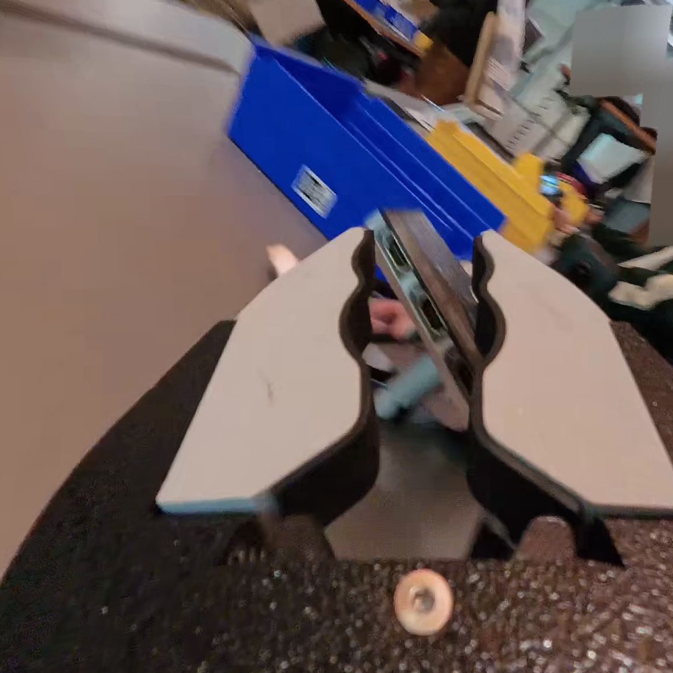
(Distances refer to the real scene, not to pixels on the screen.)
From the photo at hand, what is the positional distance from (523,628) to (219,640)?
3.0 cm

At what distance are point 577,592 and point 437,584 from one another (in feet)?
0.048

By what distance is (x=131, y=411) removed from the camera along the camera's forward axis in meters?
0.084

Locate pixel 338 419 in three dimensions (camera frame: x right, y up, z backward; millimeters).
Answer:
(1, -12, -76)

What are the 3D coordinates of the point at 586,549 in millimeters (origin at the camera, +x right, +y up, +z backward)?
(34, -29, -64)

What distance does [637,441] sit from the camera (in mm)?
65

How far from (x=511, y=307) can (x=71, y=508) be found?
76mm

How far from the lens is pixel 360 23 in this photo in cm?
324.4

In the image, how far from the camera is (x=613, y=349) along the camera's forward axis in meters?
0.079

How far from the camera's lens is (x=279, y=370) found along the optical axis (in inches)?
3.40

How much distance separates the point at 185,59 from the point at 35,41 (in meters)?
0.198

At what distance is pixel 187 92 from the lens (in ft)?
1.804

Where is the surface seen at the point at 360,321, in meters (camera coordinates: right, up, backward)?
(0.006, 0.004, -0.100)

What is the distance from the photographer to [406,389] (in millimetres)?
327

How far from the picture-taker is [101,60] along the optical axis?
48.8 cm

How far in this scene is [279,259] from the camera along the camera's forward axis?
1.293 ft
